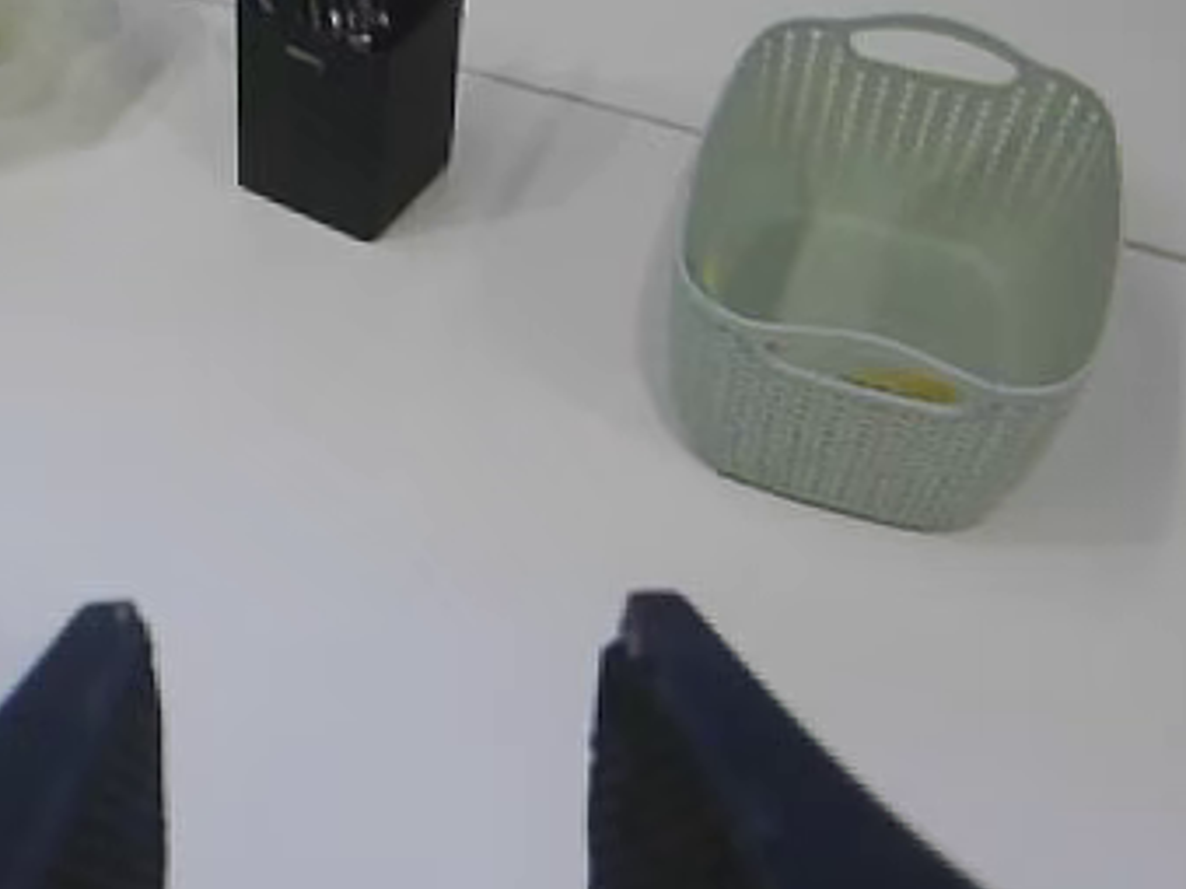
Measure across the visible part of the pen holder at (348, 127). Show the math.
True size ≈ 9.4 cm
Opposite edges: (239, 91), (453, 98)
Size in the image = √((453 - 239)² + (98 - 91)²) = 214 px
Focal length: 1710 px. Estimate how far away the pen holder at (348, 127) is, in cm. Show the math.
Distance = focal length · true size / size in the image = 1710 · 9.4 / 214 = 75.1 cm
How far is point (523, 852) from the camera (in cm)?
54.4
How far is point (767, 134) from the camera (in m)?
0.748
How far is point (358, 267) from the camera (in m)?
0.748
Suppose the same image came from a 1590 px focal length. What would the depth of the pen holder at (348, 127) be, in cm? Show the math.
Distance = focal length · true size / size in the image = 1590 · 9.4 / 214 = 69.8 cm
